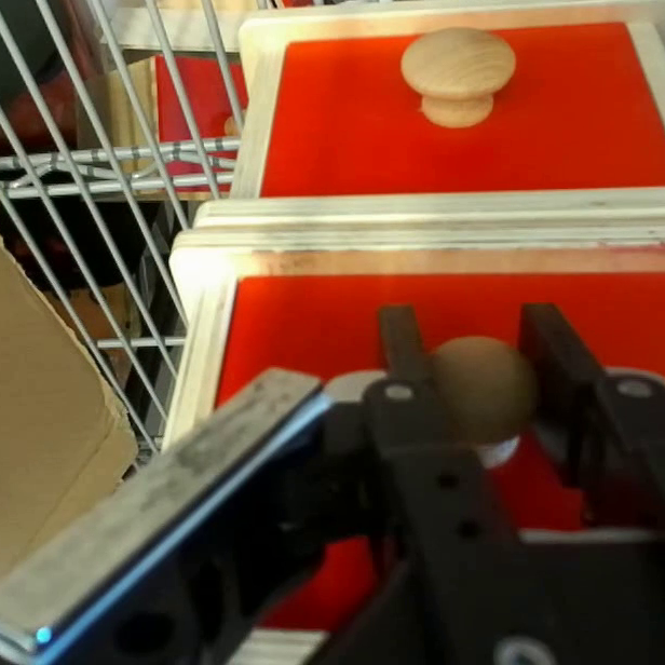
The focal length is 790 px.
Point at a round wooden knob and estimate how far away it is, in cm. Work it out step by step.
Location: (460, 58)
Edge pixels: (422, 95), (510, 46)
Size in the image = √((510 - 422)² + (95 - 46)²) = 101 px
Actual size ≈ 3.1 cm
Distance from the camera = focal length · actual size / size in the image = 790 · 3.1 / 101 = 24.2 cm
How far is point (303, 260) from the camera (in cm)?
20.5
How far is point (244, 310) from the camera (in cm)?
20.6
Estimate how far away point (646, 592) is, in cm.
9.0
